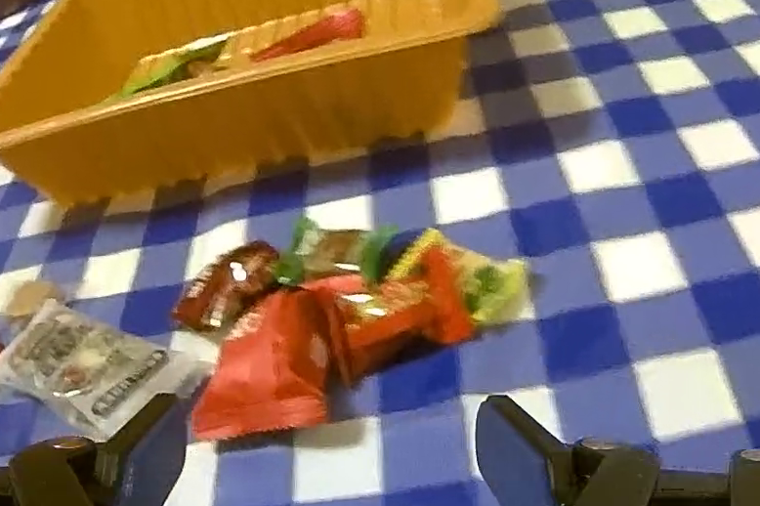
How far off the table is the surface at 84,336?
~16 millimeters

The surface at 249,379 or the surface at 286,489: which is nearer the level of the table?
the surface at 286,489

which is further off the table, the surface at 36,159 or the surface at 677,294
the surface at 36,159

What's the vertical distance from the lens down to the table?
~195 millimeters

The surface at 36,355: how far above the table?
~19 millimeters

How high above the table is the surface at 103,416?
~17 millimeters

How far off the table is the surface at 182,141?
~25 millimeters

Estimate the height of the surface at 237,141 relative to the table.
~16 millimeters

